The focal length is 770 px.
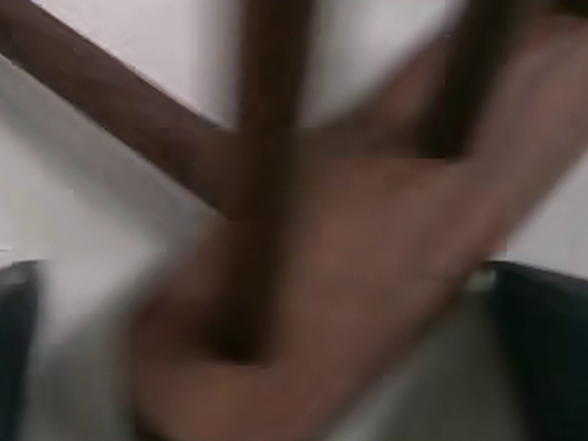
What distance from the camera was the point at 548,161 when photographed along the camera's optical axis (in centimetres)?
11.2

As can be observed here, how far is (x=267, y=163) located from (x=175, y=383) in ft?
0.097

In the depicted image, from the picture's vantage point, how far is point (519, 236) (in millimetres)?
113

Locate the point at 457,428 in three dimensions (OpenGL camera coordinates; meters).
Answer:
(0.019, -0.025, -0.095)

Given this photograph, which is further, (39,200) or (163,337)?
(39,200)

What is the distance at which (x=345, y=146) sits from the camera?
108mm

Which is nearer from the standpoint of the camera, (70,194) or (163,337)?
(163,337)

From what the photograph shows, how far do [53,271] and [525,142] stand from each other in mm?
69

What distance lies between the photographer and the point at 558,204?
119mm

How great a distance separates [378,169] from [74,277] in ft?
0.144

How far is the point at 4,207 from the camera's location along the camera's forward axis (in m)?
0.110

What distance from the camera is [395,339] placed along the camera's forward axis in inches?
3.59

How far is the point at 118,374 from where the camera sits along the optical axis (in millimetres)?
95

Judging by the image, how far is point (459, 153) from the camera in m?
0.107

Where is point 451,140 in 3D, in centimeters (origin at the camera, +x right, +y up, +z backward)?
(2.0, 1.1, -10.5)

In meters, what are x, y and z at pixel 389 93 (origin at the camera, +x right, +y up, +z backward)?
(0.014, 0.019, -0.117)

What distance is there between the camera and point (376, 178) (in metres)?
0.103

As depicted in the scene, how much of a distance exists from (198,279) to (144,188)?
1.15 inches

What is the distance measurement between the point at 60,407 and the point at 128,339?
0.014 metres
